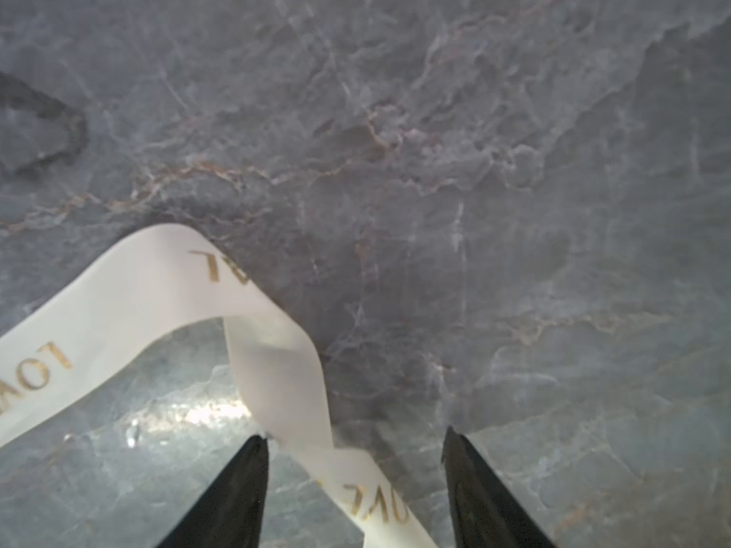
> Find the left/right offset of the ribbon near 161,283 relative to the tips of the gripper.
5.1 cm to the left.
> State the up/down offset of the ribbon near 161,283 from the gripper's pointing line in the end effector's frame.
4.5 cm up.
> how far is the ribbon near 161,283 in front of gripper along the direction its pointing
1.5 cm.
